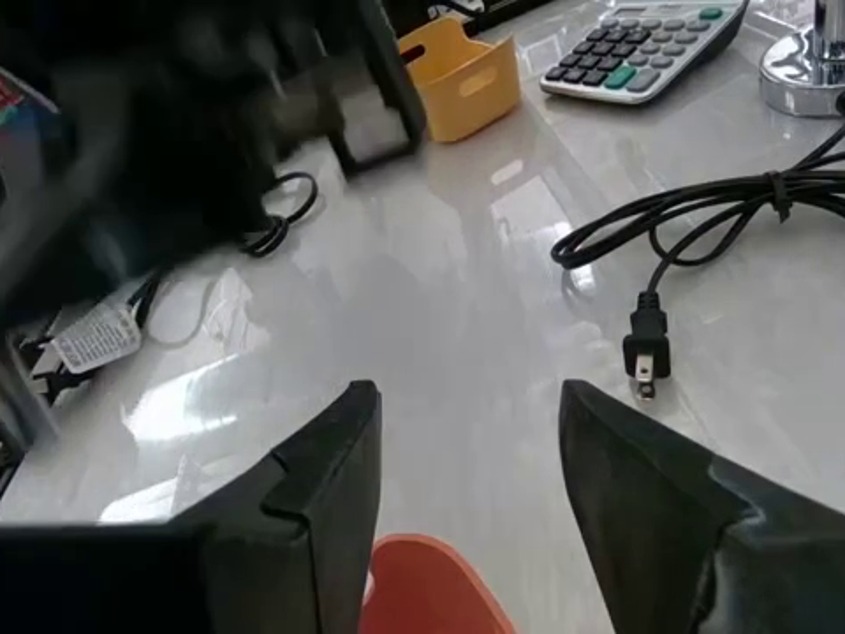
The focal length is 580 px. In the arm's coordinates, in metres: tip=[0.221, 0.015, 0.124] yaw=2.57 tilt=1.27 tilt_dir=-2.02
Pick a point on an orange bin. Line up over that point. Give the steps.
Orange bin: at (430, 597)
Going straight down, the gripper lands: below the image
Gap right in the image ~ -0.048 m
Gap up in the image ~ 0.013 m
Image right, in the arm's axes = (cos(yaw), sin(yaw)) = (cos(2.57), sin(2.57)) = (-0.841, 0.541)
Image up, in the arm's axes = (-sin(yaw), cos(yaw)) = (-0.541, -0.841)
Move = gap right * image right + gap up * image up = -0.048 * (-0.841, 0.541) + 0.013 * (-0.541, -0.841) = (0.033, -0.037) m
Target = tip + move = (0.221, 0.015) + (0.033, -0.037) = (0.254, -0.022) m
Length of the move = sqrt(0.033**2 + (-0.037)**2) = 0.050 m
Lined up to begin with (within 0.02 m)? 0.050 >= 0.02, so no
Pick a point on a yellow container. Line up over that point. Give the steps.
Yellow container: at (465, 71)
Going straight down, the gripper lands: below the image
Gap right in the image ~ -0.003 m
Gap up in the image ~ 0.406 m
Image right, in the arm's axes = (cos(yaw), sin(yaw)) = (cos(2.57), sin(2.57)) = (-0.841, 0.541)
Image up, in the arm's axes = (-sin(yaw), cos(yaw)) = (-0.541, -0.841)
Move = gap right * image right + gap up * image up = -0.003 * (-0.841, 0.541) + 0.406 * (-0.541, -0.841) = (-0.217, -0.343) m
Target = tip + move = (0.221, 0.015) + (-0.217, -0.343) = (0.004, -0.328) m
Length of the move = sqrt((-0.217)**2 + (-0.343)**2) = 0.406 m
Lined up to begin with (within 0.02 m)? 0.406 >= 0.02, so no
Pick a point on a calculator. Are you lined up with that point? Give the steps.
Calculator: at (652, 37)
Going straight down, the gripper lands: below the image
Gap right in the image ~ 0.141 m
Gap up in the image ~ 0.417 m
Image right, in the arm's axes = (cos(yaw), sin(yaw)) = (cos(2.57), sin(2.57)) = (-0.841, 0.541)
Image up, in the arm's axes = (-sin(yaw), cos(yaw)) = (-0.541, -0.841)
Move = gap right * image right + gap up * image up = 0.141 * (-0.841, 0.541) + 0.417 * (-0.541, -0.841) = (-0.344, -0.274) m
Target = tip + move = (0.221, 0.015) + (-0.344, -0.274) = (-0.123, -0.259) m
Length of the move = sqrt((-0.344)**2 + (-0.274)**2) = 0.440 m
Lined up (within 0.02 m)? 0.440 >= 0.02, so no
